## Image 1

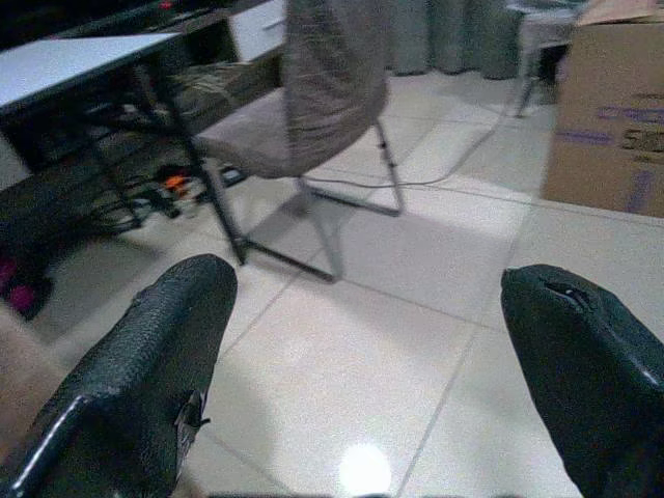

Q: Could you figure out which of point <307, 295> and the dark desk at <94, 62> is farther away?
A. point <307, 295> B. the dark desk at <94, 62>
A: A
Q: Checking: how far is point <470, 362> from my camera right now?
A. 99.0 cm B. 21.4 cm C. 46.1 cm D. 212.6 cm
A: A
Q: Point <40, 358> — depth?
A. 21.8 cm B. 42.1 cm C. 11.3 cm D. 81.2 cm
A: B
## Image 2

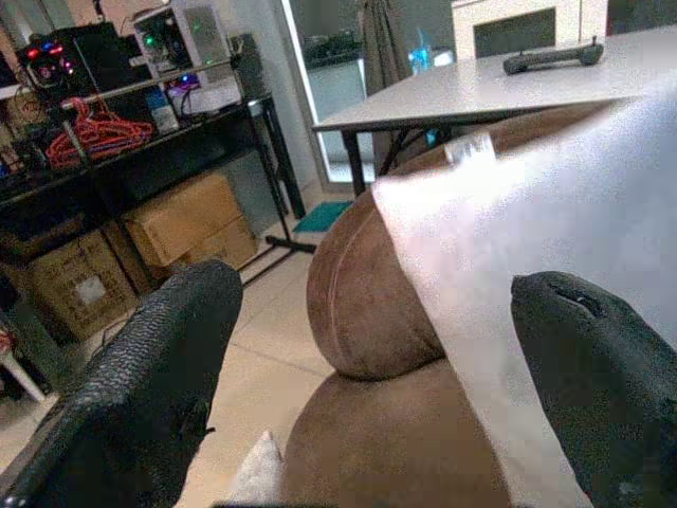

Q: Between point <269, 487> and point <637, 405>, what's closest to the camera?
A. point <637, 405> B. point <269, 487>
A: A
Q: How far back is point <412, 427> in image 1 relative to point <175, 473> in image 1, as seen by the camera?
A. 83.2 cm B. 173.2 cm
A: A
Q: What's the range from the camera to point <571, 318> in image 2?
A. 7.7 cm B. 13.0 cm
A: A
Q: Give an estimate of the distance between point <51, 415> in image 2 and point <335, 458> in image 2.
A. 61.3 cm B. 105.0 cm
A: A
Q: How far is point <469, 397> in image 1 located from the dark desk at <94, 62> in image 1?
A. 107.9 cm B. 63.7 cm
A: A
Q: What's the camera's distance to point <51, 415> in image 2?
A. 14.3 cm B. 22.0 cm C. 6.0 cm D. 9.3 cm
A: C
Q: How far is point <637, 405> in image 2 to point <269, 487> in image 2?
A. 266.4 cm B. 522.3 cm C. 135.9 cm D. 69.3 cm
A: D
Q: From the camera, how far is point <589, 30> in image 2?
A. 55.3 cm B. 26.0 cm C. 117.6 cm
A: C
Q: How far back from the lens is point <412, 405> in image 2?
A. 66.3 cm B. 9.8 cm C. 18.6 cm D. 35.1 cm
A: A
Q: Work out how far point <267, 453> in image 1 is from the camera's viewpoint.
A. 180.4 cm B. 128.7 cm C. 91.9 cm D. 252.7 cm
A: C
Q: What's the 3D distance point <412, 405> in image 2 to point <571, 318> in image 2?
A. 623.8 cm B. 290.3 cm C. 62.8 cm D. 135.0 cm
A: C
